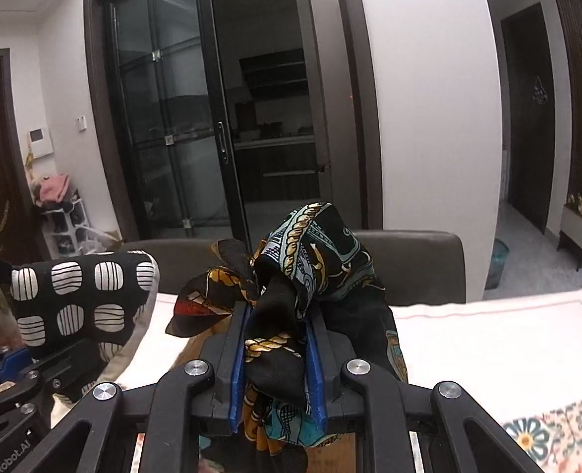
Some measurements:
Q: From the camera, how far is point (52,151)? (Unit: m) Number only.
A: 1.62
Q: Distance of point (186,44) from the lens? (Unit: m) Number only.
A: 1.30
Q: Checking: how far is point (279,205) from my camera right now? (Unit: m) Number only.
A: 3.44
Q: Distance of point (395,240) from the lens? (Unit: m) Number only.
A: 0.65
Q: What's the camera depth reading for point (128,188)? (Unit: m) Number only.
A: 1.72
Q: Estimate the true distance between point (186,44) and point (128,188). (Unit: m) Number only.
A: 0.96
